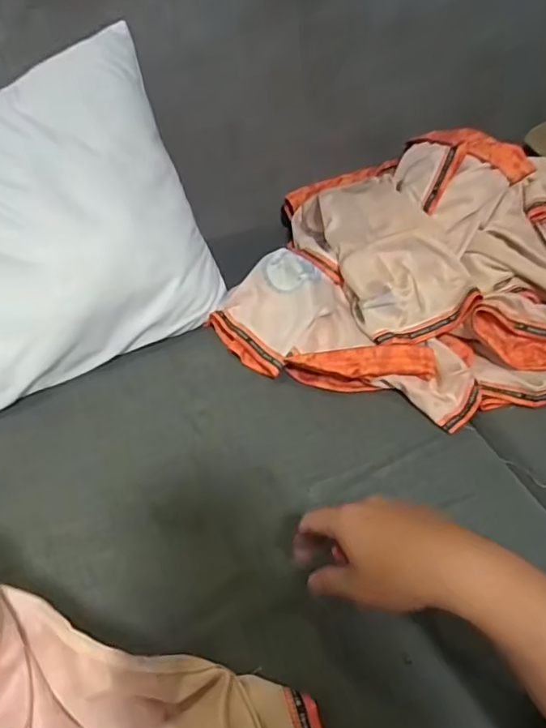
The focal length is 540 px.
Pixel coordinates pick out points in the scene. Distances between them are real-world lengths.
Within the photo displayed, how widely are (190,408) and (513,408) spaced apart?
351 millimetres

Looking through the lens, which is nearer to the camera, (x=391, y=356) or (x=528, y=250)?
(x=391, y=356)

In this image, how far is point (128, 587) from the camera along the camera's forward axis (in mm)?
433

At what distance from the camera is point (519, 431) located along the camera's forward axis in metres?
0.565

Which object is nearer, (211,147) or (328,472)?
(328,472)

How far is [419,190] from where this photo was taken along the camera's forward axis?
70.0cm

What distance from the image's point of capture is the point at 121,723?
0.324m

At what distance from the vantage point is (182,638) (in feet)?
1.300

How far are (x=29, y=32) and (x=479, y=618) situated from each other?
2.253ft

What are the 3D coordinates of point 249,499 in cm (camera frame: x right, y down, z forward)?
(-2.2, 12.9, 49.4)

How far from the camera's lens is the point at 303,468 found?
0.516 meters

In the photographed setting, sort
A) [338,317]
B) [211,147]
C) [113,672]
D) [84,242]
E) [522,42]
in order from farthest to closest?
[522,42] > [211,147] > [338,317] > [84,242] > [113,672]

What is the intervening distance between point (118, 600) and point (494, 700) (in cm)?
30.5

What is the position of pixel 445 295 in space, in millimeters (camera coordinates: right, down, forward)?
(201, -76, 631)

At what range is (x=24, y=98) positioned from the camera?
59.6 centimetres

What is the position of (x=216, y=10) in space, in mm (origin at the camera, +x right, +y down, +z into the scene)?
(-61, -388, 669)

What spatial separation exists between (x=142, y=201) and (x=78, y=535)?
35.0cm

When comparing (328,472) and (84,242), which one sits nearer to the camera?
(328,472)

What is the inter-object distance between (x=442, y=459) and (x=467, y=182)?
36.1cm

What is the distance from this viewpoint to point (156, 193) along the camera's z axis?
2.041 ft

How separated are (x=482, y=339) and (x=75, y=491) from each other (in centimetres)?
45.8

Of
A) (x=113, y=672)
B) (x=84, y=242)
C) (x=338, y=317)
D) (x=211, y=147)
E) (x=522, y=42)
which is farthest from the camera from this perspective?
(x=522, y=42)

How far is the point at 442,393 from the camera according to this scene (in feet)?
1.933
